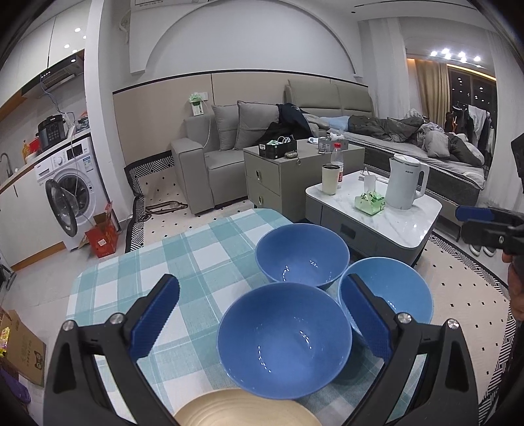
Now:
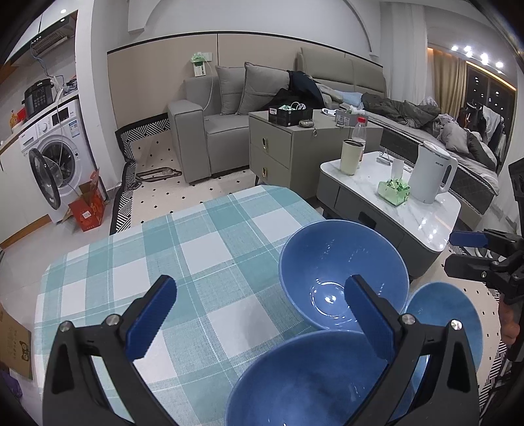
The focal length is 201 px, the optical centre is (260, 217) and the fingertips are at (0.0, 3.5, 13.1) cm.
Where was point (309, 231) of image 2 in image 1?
[277, 232]
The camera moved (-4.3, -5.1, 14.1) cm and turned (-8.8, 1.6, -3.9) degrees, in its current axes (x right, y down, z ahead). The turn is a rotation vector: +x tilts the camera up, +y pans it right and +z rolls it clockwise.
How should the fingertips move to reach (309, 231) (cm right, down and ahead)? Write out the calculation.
Match in image 1: (277, 232)
Lens distortion: small
With the camera's turn undone = (277, 232) rotated by (8.8, -1.6, 3.9) degrees = (271, 202)
Parallax in x = 271 - 309 = -38 px
Pixels from centre = 271 - 260 = 11 px
Depth = (focal length · move right - pixels from centre · move ahead) / parallax = (201 · (-4.3) - 11 · 14.1) / (-38) = (-864.3 - 155.1) / (-38) = -1019.4 / (-38) = 26.8 cm
Right of the camera ≈ 6.7 cm
Down from the camera ≈ 1.8 cm
From the fingertips = (right, down, depth) - fingertips = (6.7, 1.8, 26.8) - (0.0, 3.5, 13.1) = (6.7, -1.7, 13.7) cm
If I closed now, would that point be between the fingertips? no
